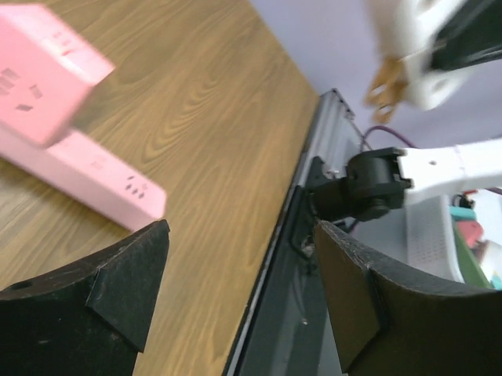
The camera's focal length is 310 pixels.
(1) Which way is the pink power strip at (51, 70) from the fingertips, left or right, and how far? Measure in inches.
Solution: 4.5 to the left
(2) How far should the end effector advance along its axis to be level with the pink power strip at (51, 70)? Measure in inches. Digits only.
Solution: 3.6
